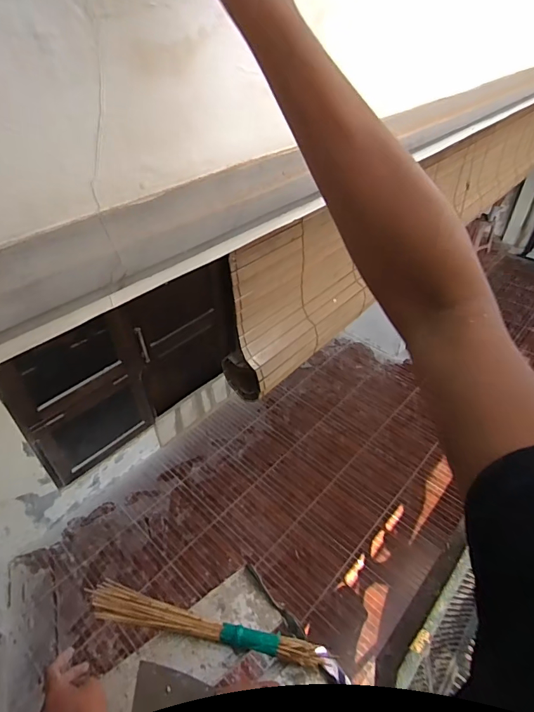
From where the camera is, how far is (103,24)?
32.5cm

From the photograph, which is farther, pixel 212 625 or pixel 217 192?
pixel 212 625

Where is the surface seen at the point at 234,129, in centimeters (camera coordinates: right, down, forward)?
(-3.6, -25.5, 46.7)

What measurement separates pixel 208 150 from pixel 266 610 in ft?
2.192

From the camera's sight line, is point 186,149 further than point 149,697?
No

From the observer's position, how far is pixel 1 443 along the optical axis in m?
2.389

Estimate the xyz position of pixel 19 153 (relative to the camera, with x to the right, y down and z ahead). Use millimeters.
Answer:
(-193, -158, 322)

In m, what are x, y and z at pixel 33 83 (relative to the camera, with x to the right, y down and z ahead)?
(-0.174, -0.203, 0.309)

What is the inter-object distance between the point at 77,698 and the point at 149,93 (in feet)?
2.378

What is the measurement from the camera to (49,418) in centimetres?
260.7

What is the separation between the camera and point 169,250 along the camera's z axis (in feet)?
1.485

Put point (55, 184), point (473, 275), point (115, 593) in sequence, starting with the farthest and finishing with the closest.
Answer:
point (115, 593) > point (55, 184) > point (473, 275)

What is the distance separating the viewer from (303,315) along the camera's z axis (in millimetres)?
914

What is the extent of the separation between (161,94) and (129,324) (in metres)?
2.574

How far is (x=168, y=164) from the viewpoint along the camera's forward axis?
422 mm

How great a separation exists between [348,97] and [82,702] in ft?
2.433

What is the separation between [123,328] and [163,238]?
98.68 inches

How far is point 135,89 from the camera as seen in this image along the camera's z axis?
1.197 ft

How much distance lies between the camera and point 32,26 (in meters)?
0.292

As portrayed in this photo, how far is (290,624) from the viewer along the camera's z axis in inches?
25.18

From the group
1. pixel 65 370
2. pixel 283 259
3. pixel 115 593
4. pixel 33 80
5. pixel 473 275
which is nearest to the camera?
pixel 473 275

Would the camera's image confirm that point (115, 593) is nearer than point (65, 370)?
Yes

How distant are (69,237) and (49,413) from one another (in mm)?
2569
